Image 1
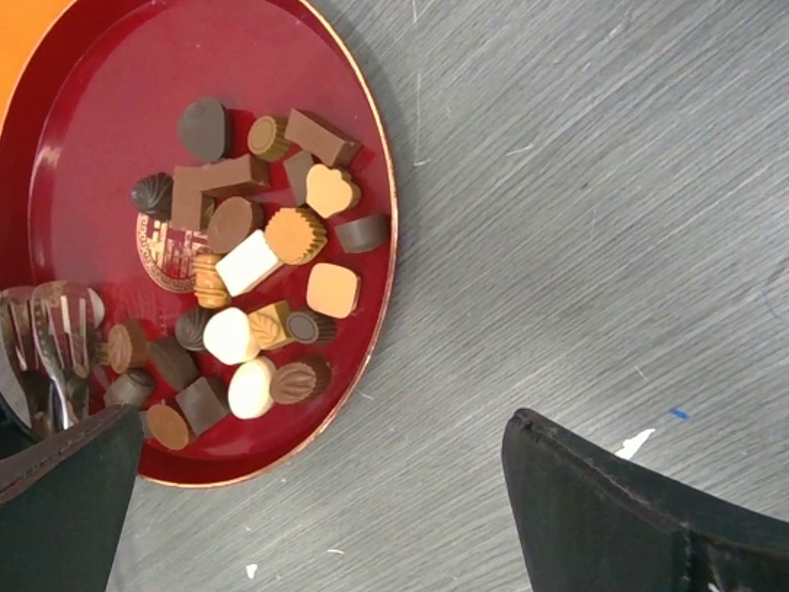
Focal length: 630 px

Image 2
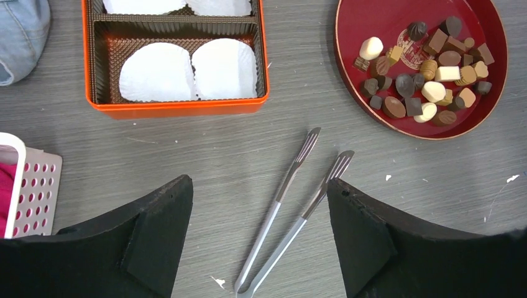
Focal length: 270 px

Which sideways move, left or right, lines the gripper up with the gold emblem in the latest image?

right

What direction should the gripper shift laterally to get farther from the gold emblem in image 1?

right

